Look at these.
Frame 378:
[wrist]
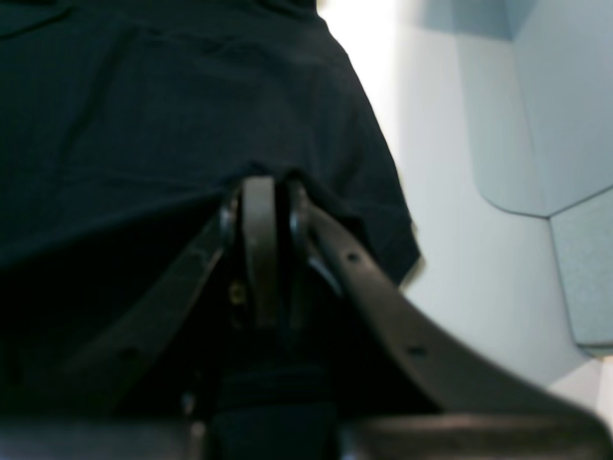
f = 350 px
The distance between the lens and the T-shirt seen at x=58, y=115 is 24.2 cm.
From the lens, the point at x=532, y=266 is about 28.5 cm away.
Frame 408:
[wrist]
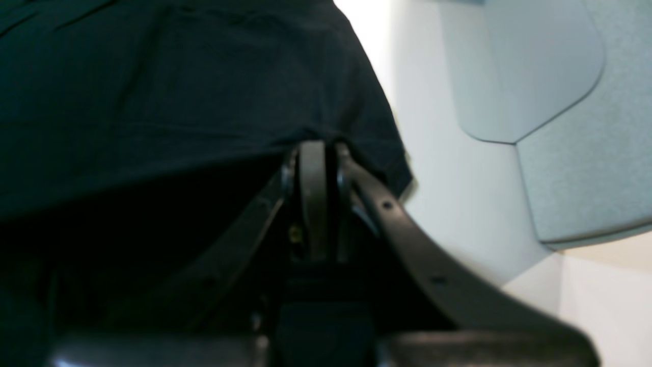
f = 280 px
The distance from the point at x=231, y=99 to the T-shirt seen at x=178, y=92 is 4.8 cm.
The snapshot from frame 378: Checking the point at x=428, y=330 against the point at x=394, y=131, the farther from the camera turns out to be the point at x=394, y=131.
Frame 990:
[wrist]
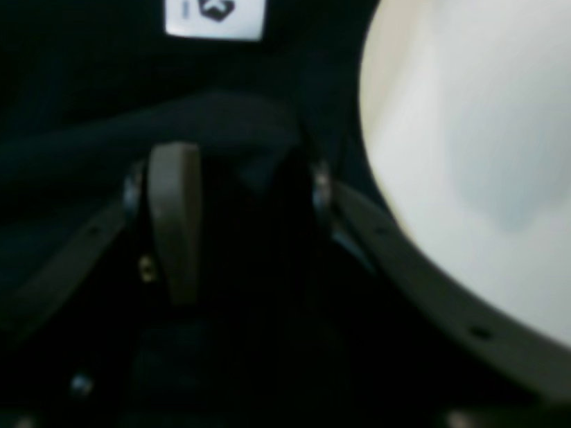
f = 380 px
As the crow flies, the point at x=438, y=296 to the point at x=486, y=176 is 12.1 cm.
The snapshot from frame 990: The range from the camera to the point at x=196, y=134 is 12.3 cm.
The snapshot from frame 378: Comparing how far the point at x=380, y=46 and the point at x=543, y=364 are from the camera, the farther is the point at x=380, y=46.
